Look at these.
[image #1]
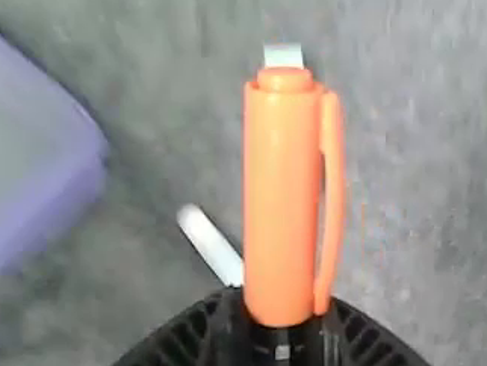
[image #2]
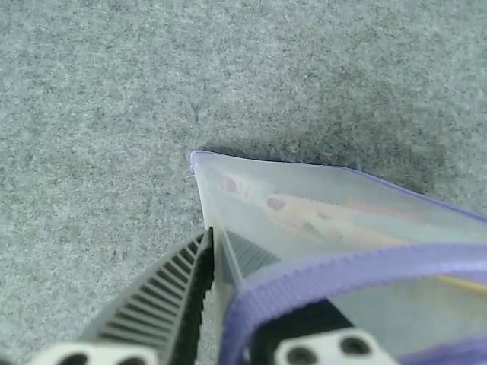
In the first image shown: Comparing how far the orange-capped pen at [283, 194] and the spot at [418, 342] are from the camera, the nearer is the orange-capped pen at [283, 194].
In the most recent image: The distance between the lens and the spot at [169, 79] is 29.3 centimeters.
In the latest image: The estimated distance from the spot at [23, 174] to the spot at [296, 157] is 22.5 centimeters.
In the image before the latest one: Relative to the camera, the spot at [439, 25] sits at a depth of 30.7 centimeters.
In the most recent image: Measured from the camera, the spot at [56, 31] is 29.4 centimeters away.
